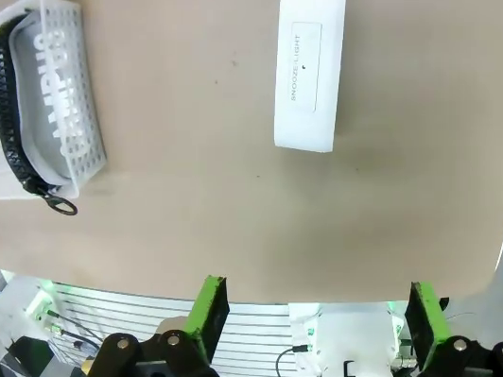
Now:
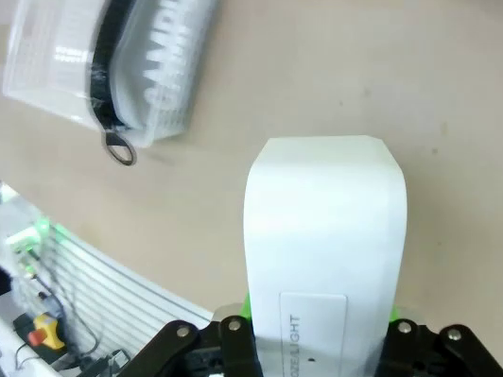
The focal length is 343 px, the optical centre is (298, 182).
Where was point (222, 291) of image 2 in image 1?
[202, 277]
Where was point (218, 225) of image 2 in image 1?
[171, 225]
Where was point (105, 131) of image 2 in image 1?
[44, 198]
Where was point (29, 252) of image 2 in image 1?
[48, 313]
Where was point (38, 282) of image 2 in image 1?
[68, 335]
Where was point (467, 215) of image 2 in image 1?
[375, 132]
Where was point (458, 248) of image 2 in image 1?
[380, 164]
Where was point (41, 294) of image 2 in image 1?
[75, 344]
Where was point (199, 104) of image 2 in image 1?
[108, 134]
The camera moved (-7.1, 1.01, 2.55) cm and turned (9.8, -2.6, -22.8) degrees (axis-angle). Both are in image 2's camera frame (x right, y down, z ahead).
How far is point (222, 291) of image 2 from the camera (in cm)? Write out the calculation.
Match in image 1: (202, 277)
Lens distortion: too large to triangulate
Estimated depth ≈ 38.6 cm
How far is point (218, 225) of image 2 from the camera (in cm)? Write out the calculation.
Match in image 1: (171, 225)
Lens distortion: too large to triangulate
Estimated depth ≈ 37.0 cm
